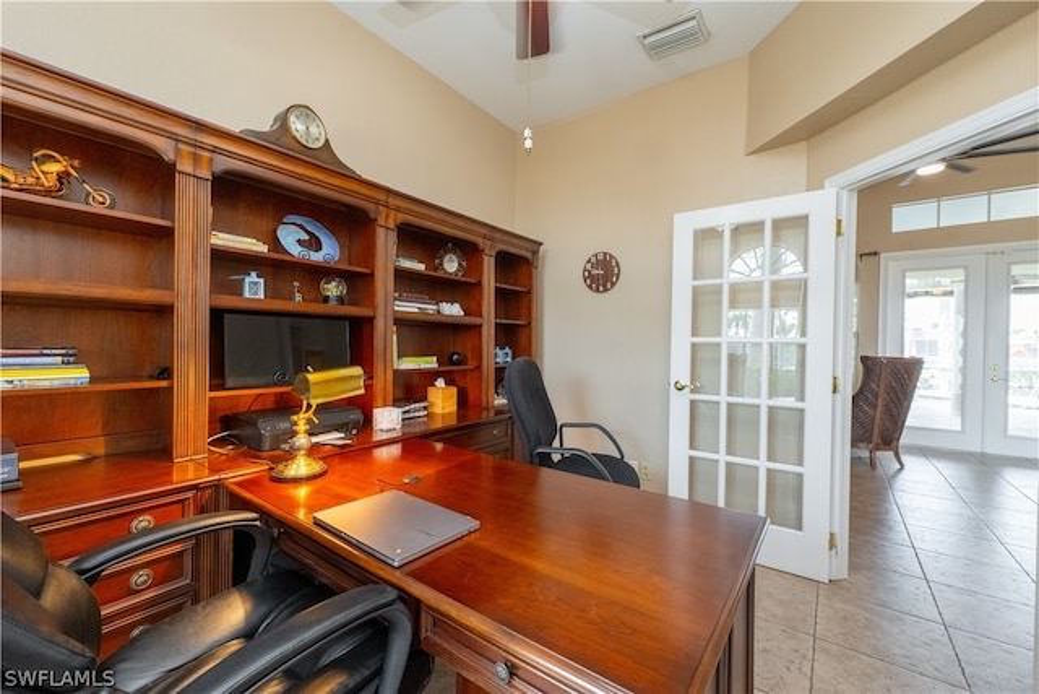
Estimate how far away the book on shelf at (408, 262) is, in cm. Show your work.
Endpoints: (395, 260), (426, 266)
True size ~ 19.0 cm
Apparent size = sqrt((426 - 395)**2 + (266 - 260)**2) = 32 px
Focal length ~ 420 px
Depth = focal length * true size / apparent size = 420 * 19.0 / 32 = 249.4 cm
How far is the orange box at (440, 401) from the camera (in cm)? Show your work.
Endpoints: (426, 400), (457, 400)
True size ~ 20.4 cm
Apparent size = 457 - 426 = 31 px
Depth = focal length * true size / apparent size = 420 * 20.4 / 31 = 276.4 cm
